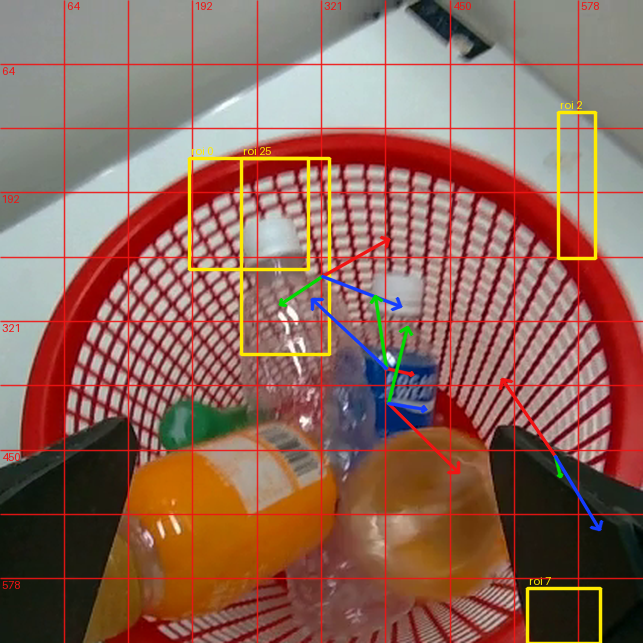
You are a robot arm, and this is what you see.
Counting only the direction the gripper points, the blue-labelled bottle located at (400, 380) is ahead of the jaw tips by 124 mm.
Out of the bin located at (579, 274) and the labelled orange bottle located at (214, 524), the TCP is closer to the labelled orange bottle.
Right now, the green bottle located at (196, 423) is 170 mm from the gripper tips.
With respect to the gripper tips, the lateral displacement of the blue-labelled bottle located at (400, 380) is 41 mm right.
